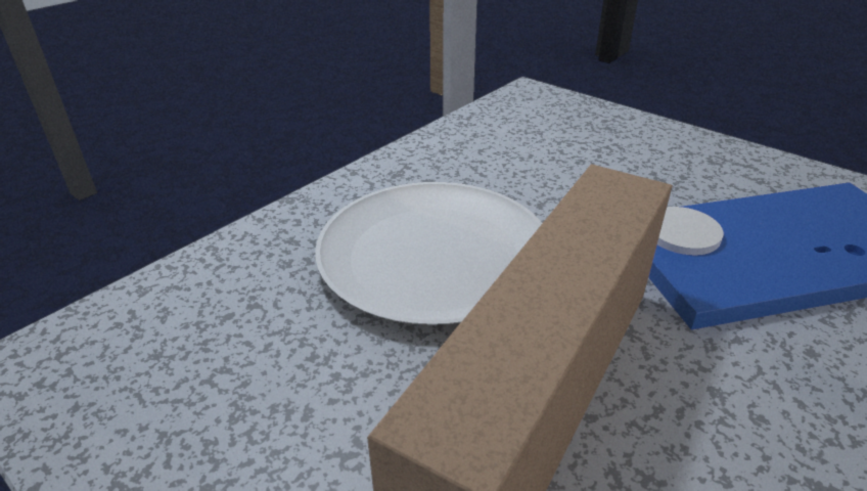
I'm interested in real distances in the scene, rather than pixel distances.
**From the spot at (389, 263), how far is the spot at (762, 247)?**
approx. 0.275 m

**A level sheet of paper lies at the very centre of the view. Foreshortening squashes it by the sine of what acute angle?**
approx. 36°

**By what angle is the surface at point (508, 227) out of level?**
approx. 21°

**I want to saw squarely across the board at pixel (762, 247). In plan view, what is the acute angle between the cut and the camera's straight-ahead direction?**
approx. 13°

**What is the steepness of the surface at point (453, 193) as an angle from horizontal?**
approx. 31°

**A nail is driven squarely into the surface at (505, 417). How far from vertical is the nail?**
approx. 0°

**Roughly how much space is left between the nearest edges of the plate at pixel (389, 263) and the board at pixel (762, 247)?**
approx. 0.059 m

